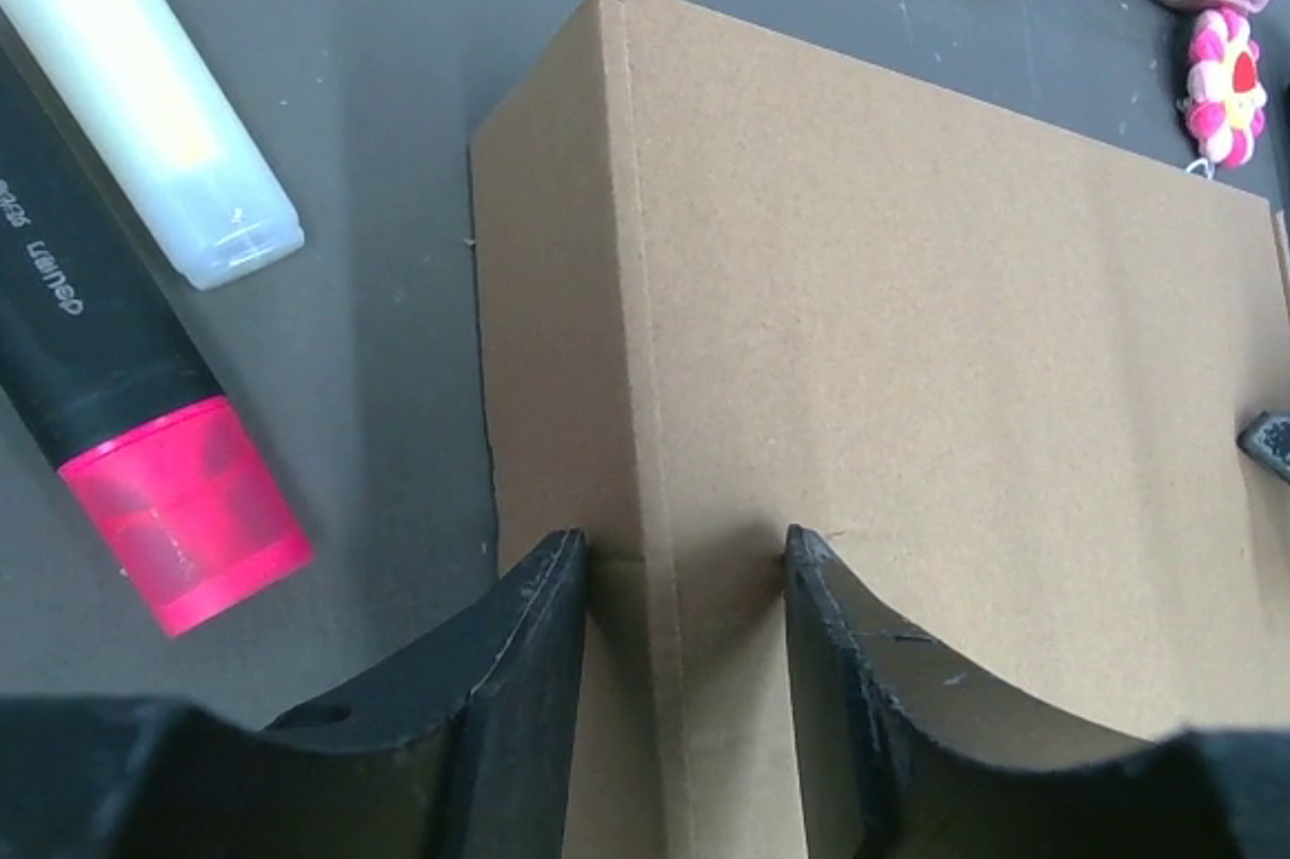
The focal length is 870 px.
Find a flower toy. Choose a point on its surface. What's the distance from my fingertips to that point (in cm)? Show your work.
Where the fingertips would meet: pixel (682, 553), depth ≈ 14.9 cm
Flower toy: pixel (1226, 118), depth ≈ 38.3 cm
Forward = object depth - fingertip depth = 38.3 - 14.9 = 23.4 cm
Right of the fingertips ≈ 24.5 cm
Down from the fingertips ≈ -16.4 cm
Distance = sqrt(forward^2 + right^2 + down^2) = sqrt(23.4^2 + 24.5^2 + (-16.4)^2) = 37.6 cm
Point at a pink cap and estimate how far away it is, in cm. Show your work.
Pixel: (180, 493)
Edge pixels: (140, 429), (237, 601)
Size in the image = sqrt((237 - 140)^2 + (601 - 429)^2) = 197 px
Real size ≈ 3.1 cm
Depth = focal length * real size / size in the image = 870 * 3.1 / 197 = 13.7 cm
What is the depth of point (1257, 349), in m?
0.265
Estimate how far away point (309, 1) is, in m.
0.176
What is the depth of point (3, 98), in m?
0.135
